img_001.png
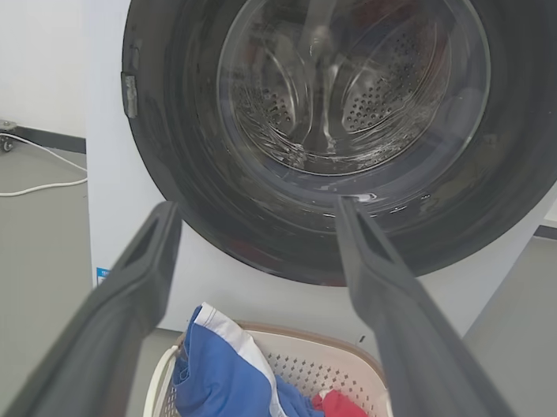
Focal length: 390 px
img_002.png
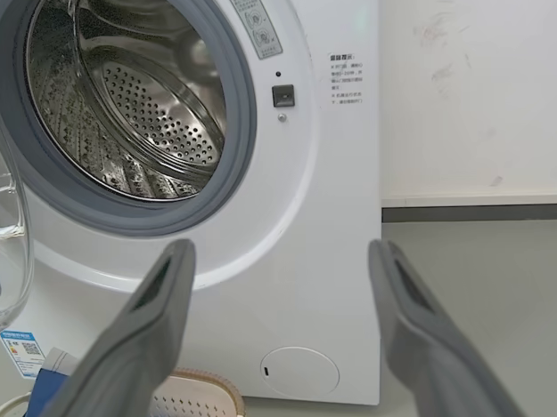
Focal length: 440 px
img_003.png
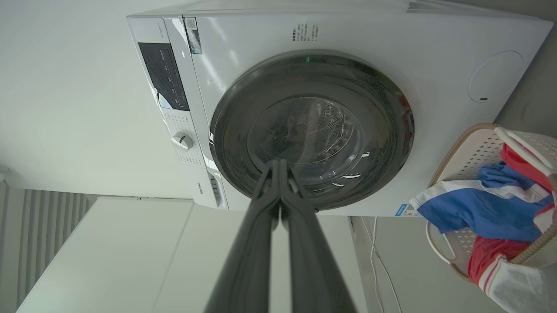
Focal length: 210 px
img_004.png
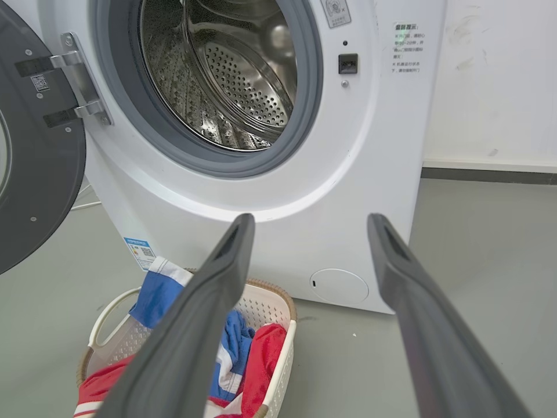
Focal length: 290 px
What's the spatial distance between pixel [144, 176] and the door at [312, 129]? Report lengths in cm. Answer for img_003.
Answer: around 150.1 cm
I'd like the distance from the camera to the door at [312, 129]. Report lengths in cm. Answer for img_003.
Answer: around 57.2 cm
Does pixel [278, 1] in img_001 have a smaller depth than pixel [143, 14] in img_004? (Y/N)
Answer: Y
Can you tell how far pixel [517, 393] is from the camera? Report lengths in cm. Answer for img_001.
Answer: around 73.3 cm
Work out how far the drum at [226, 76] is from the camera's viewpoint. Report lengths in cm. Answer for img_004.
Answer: around 77.8 cm
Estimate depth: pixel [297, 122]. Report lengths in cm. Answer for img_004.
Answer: around 39.5 cm
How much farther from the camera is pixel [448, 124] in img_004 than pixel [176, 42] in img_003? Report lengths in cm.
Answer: 42.5 cm
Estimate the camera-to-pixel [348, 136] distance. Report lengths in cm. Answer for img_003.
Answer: around 57.1 cm
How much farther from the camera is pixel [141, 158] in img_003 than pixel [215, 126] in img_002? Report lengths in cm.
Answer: 61.4 cm
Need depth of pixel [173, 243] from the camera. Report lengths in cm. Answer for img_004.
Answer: around 63.3 cm
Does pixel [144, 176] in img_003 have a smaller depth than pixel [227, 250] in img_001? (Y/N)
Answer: N
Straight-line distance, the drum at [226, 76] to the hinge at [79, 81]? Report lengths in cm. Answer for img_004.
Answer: around 39.3 cm
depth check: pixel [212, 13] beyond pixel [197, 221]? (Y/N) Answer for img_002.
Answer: N
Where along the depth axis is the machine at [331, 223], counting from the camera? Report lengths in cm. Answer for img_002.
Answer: around 49.8 cm
